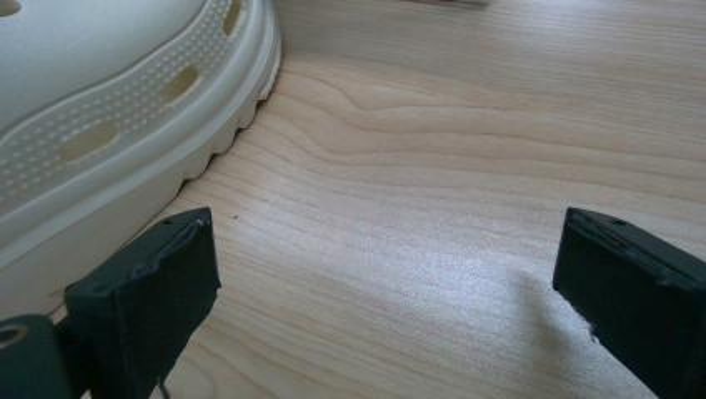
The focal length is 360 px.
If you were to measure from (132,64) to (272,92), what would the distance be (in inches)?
2.49

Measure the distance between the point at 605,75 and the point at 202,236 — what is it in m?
0.161

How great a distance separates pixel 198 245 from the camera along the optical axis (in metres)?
0.080

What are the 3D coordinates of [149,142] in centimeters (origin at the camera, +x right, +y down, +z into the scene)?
(-7.4, -2.1, 13.2)

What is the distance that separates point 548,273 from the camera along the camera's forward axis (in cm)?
11.3

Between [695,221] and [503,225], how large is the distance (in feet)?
0.187

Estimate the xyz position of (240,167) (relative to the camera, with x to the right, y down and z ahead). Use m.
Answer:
(-0.048, -0.014, 0.155)

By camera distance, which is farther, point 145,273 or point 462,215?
point 462,215

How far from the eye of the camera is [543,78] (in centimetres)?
14.9

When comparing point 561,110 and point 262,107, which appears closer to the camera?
point 561,110

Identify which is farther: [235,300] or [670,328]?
[235,300]

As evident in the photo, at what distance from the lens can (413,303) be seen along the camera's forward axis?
0.116 metres

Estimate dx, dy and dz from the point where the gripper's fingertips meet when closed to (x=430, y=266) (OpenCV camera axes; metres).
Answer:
(0.017, 0.016, 0.008)

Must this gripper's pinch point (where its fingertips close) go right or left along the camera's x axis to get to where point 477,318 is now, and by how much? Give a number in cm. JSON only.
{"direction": "right", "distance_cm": 2.9}

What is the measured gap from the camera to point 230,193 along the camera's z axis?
0.149 meters

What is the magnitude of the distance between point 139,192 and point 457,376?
127mm

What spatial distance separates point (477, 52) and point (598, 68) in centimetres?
4.9

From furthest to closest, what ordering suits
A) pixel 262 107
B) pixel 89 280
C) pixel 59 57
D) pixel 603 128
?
pixel 262 107, pixel 603 128, pixel 59 57, pixel 89 280

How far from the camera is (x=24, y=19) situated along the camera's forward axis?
0.346 ft

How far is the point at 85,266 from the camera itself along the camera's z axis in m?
0.135

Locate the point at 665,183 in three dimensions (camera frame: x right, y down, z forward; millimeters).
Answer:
(105, -5, 120)

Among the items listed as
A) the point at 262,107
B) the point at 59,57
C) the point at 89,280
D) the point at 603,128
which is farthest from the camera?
the point at 262,107

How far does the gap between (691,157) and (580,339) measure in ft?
0.253

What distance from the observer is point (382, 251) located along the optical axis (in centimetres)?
12.6

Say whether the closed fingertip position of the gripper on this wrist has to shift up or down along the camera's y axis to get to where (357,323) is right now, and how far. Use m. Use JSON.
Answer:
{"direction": "down", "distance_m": 0.033}

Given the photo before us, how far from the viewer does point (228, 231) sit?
0.140 meters

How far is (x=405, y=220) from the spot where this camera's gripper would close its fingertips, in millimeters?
21
